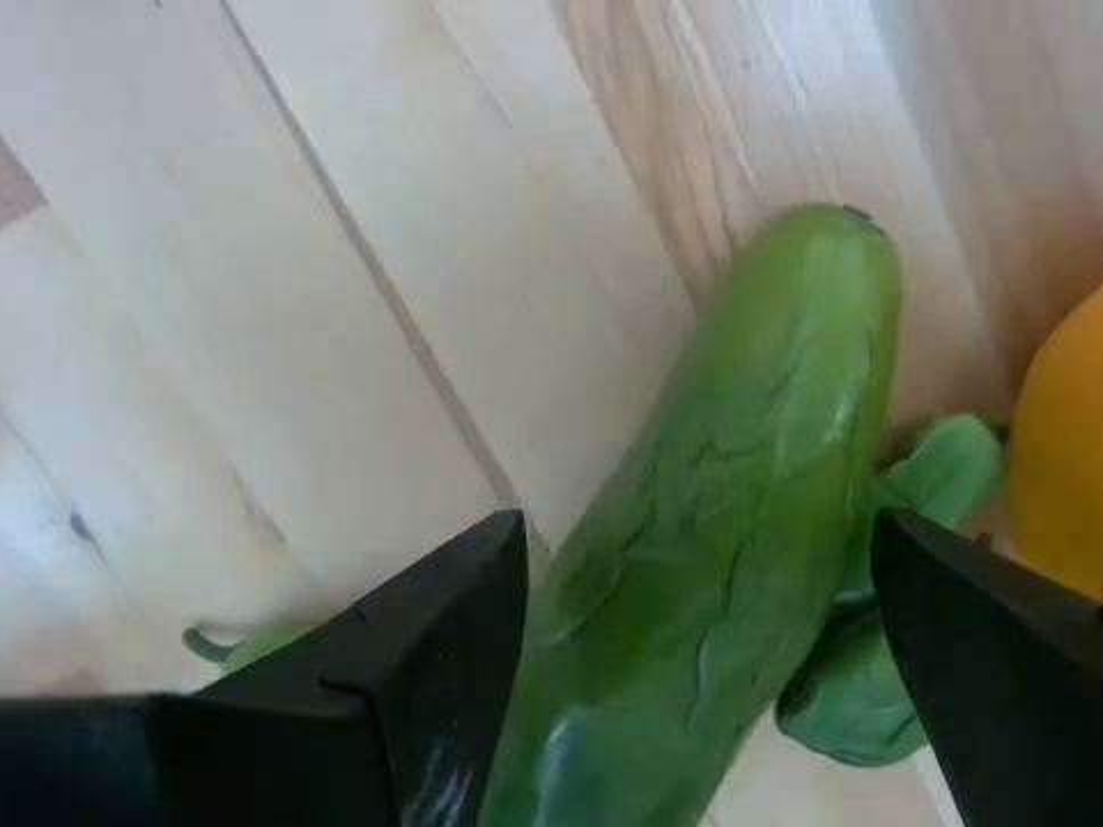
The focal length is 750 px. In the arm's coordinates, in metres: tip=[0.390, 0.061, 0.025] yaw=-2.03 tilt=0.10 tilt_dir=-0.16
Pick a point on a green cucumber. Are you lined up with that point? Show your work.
Green cucumber: at (681, 605)
Spot straight below the gripper: (708, 544)
Offset right in the picture ≈ -0.004 m
Offset up in the picture ≈ -0.005 m
Picture right, in the arm's axes = (cos(yaw), sin(yaw)) = (cos(-2.03), sin(-2.03)) = (-0.443, -0.896)
Picture up, in the arm's axes = (-sin(yaw), cos(yaw)) = (0.896, -0.443)
Move = offset right * picture right + offset up * picture up = -0.004 * (-0.443, -0.896) + (-0.005) * (0.896, -0.443) = (-0.003, 0.006) m
Goal = tip + move = (0.390, 0.061) + (-0.003, 0.006) = (0.387, 0.067) m
Distance to move = sqrt((-0.003)^2 + 0.006^2) = 0.007 m
Lined up (within 0.02 m)? 0.007 < 0.02, so yes
